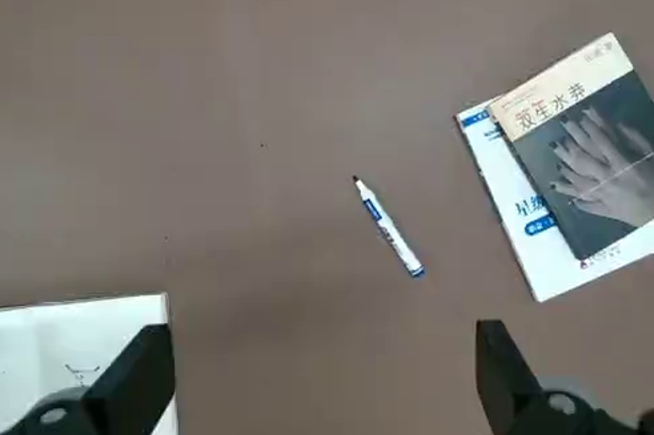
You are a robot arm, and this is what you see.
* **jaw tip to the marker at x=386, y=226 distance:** 444 millimeters.
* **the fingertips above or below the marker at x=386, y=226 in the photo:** Below.
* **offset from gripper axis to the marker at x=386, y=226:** 41 millimeters right and 91 millimeters down.
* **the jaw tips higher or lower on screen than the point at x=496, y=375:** Higher.
